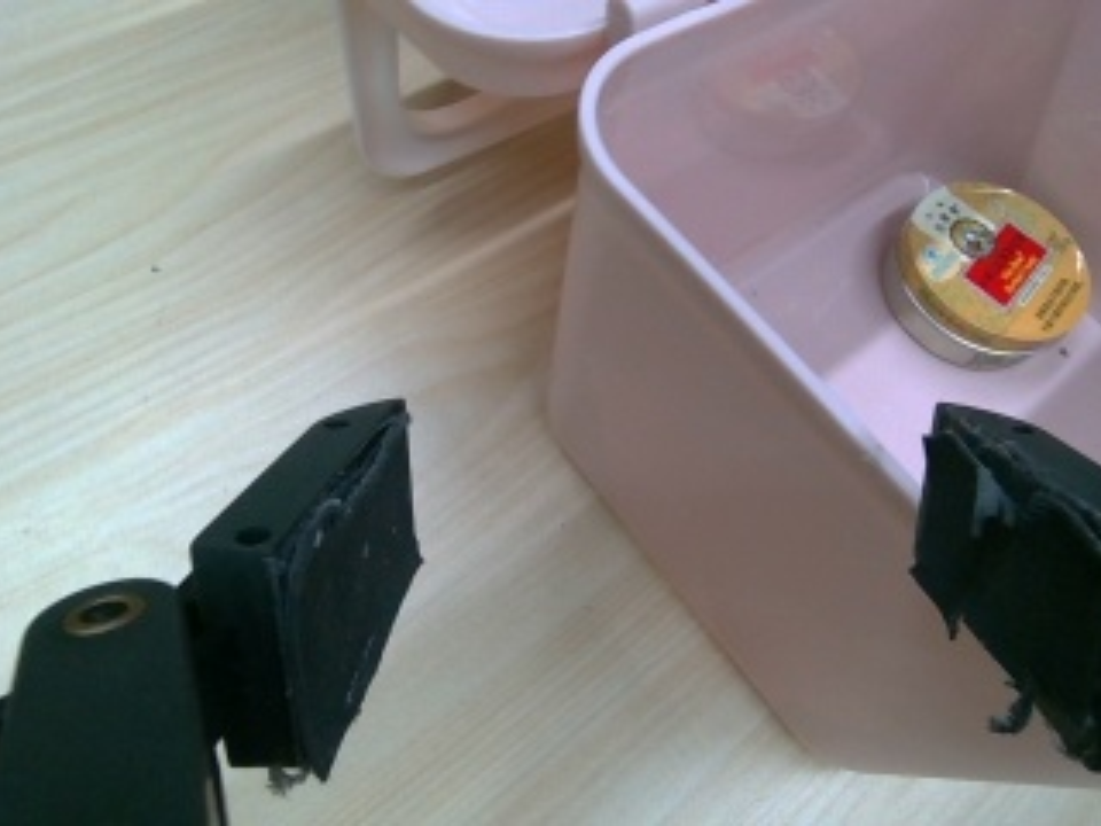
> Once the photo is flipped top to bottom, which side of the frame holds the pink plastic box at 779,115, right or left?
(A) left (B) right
B
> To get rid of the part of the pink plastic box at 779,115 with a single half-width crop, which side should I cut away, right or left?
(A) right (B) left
A
